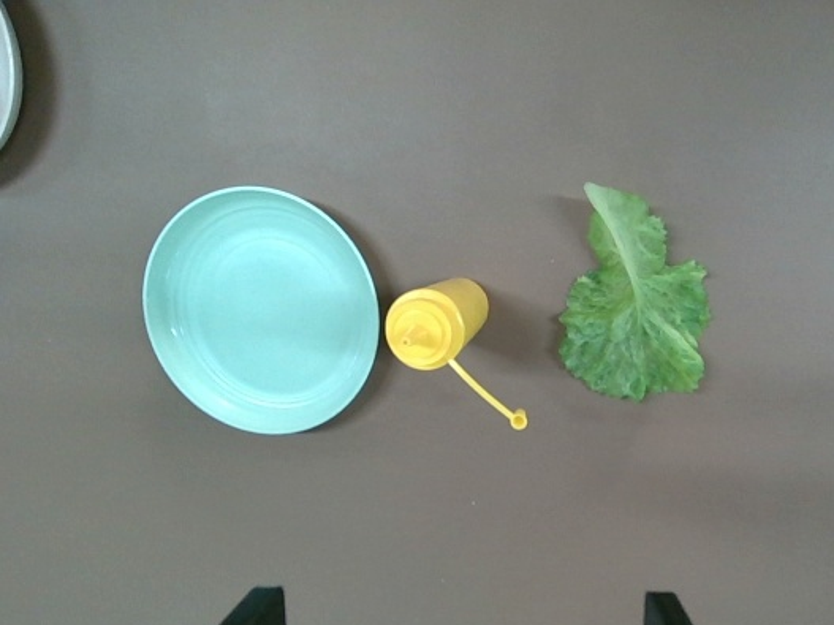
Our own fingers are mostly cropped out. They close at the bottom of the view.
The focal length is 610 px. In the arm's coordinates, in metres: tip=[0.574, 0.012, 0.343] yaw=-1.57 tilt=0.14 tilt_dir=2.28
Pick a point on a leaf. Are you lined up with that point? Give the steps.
Leaf: pixel (635, 317)
Spot straight below the gripper: (539, 366)
Offset right in the image ≈ 0.074 m
Offset up in the image ≈ 0.043 m
Image right, in the arm's axes = (cos(yaw), sin(yaw)) = (cos(-1.57), sin(-1.57)) = (0.001, -1.000)
Image up, in the arm's axes = (-sin(yaw), cos(yaw)) = (1.000, 0.001)
Move = offset right × image right + offset up × image up = 0.074 × (0.001, -1.000) + 0.043 × (1.000, 0.001) = (0.043, -0.074) m
New position = tip + move = (0.574, 0.012) + (0.043, -0.074) = (0.617, -0.062) m
Distance to move = √(0.043² + (-0.074)²) = 0.086 m
Lined up (within 0.02 m)? 0.086 ≥ 0.02, so no
